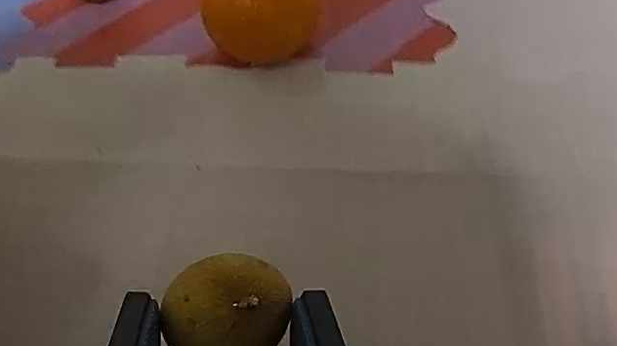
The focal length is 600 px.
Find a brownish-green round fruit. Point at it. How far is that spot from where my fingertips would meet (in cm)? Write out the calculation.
Where the fingertips would meet: pixel (230, 313), depth ≈ 12.9 cm
Brownish-green round fruit: pixel (228, 305), depth ≈ 11.5 cm
Forward = object depth − fingertip depth = 11.5 − 12.9 = -1.4 cm
Right of the fingertips ≈ 0.0 cm
Down from the fingertips ≈ -0.6 cm
Straight-line distance = √(forward² + right² + down²) = √((-1.4)² + 0.0² + (-0.6)²) = 1.5 cm
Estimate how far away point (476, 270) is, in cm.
16.0
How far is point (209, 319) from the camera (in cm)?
11.4
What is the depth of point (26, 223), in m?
0.19
